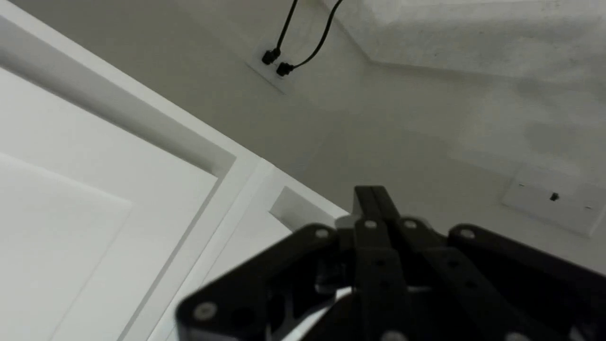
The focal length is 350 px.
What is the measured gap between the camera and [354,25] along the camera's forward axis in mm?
856

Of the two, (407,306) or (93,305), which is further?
(93,305)

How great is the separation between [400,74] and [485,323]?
0.81m

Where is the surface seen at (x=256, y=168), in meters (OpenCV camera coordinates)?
(-0.056, -0.004, 0.406)

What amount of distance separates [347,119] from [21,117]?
0.70 meters

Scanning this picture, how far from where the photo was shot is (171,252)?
36.6 cm

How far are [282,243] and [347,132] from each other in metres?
0.76

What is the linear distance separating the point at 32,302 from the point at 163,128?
0.19m

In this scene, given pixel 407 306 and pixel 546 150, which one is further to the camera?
pixel 546 150

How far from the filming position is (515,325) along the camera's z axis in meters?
0.07

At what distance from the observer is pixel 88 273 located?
322 mm

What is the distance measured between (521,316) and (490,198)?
0.53 metres

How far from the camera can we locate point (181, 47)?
689mm

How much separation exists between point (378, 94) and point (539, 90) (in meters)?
0.34

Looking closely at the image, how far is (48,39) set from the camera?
27.2 centimetres

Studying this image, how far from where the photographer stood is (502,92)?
0.62 meters

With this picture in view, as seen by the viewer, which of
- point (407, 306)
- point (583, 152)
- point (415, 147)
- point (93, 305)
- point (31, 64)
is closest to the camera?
point (407, 306)

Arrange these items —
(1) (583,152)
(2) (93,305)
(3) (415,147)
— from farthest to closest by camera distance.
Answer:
1. (3) (415,147)
2. (1) (583,152)
3. (2) (93,305)

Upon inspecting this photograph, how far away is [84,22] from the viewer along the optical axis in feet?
1.98

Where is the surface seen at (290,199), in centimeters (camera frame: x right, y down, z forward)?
(-1.6, 3.0, 37.5)

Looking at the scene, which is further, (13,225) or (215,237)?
(215,237)

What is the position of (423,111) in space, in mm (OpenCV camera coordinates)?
(245, -126, 721)

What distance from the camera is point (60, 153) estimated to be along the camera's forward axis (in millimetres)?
283
